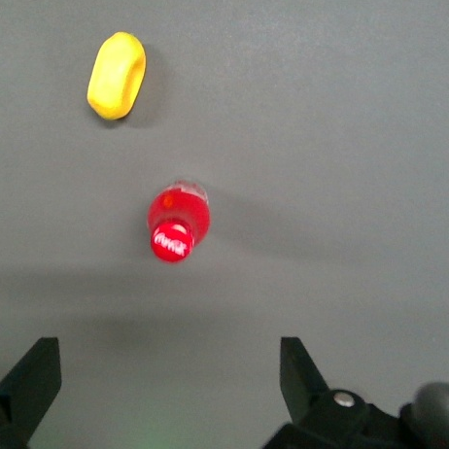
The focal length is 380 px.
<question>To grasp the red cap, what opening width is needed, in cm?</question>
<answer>2.6 cm</answer>
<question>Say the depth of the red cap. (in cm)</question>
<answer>23.1 cm</answer>
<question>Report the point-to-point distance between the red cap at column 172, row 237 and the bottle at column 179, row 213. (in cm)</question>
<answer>2.9 cm</answer>
